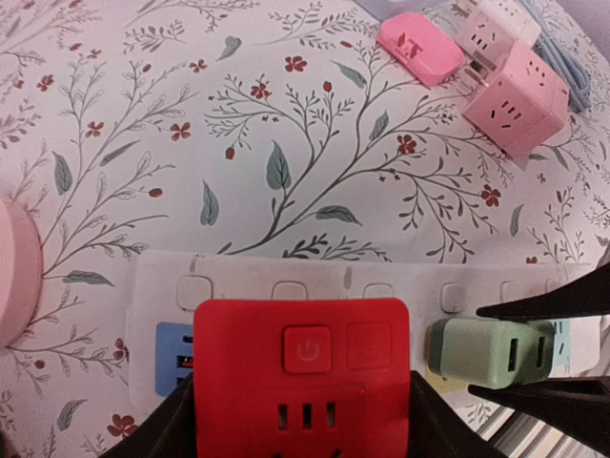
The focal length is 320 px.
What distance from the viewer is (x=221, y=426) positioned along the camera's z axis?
0.072m

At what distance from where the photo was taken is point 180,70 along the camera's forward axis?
0.198 metres

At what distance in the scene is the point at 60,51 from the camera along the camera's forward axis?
0.629 ft

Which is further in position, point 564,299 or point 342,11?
point 342,11

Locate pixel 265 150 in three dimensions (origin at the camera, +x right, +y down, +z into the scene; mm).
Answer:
(-22, -44, 190)

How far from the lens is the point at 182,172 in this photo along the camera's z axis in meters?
0.180

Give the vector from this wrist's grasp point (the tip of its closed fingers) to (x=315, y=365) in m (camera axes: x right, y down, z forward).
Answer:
(0.003, -0.017, -0.015)

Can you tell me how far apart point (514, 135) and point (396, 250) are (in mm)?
131

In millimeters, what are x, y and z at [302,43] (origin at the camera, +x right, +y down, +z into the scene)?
(0, -135, 218)

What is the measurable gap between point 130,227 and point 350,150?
0.140m

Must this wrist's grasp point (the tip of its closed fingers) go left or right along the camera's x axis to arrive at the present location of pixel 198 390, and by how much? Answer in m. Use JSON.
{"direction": "left", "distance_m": 0.027}

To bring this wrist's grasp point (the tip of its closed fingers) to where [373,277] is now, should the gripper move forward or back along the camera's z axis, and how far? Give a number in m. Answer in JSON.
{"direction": "forward", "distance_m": 0.056}

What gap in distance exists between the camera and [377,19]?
23.7 cm

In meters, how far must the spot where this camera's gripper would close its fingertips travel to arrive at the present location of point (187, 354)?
0.058

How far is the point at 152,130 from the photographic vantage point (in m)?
0.184

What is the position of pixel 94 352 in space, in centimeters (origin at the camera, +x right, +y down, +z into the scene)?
(-11.5, 7.1, 14.6)

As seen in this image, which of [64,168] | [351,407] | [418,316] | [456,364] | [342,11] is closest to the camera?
[351,407]

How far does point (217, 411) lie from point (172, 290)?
0.247ft

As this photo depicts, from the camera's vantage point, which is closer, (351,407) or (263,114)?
(351,407)

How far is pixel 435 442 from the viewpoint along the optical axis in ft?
0.212

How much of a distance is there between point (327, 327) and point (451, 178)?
6.56 inches

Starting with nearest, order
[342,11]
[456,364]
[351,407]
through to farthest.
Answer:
[351,407], [456,364], [342,11]

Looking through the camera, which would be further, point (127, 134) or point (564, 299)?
point (127, 134)

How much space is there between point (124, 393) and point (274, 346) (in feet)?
0.414

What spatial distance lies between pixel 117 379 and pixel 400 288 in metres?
0.157

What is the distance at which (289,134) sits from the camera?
196mm

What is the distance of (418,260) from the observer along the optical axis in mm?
186
